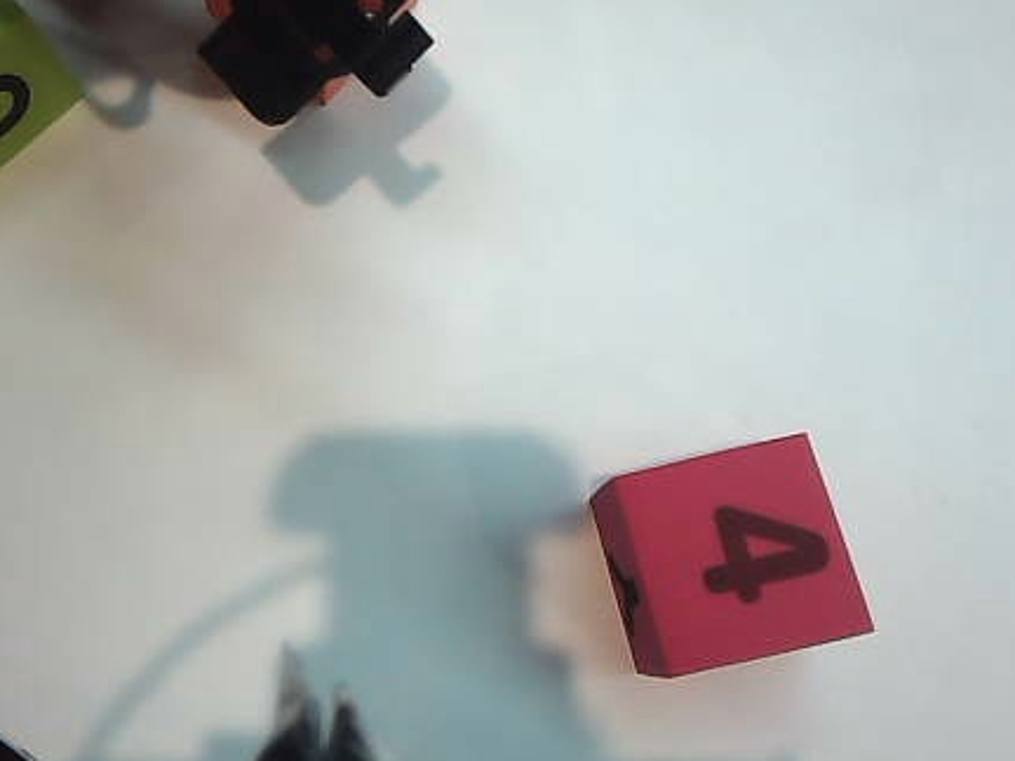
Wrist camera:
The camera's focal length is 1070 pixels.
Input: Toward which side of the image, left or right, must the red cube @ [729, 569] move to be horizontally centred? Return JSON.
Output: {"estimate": "left"}
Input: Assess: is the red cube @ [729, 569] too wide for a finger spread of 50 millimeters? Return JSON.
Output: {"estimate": true}
